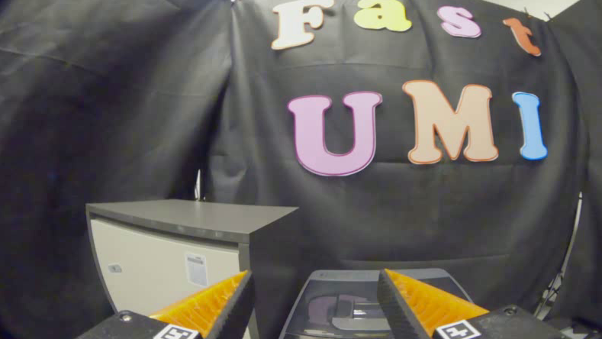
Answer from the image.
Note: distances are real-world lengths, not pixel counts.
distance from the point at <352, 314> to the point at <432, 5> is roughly 125.3 centimeters
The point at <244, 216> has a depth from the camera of 44.5 centimeters.
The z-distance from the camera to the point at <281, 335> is 34.6 centimeters.
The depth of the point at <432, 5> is 71.7 centimeters.
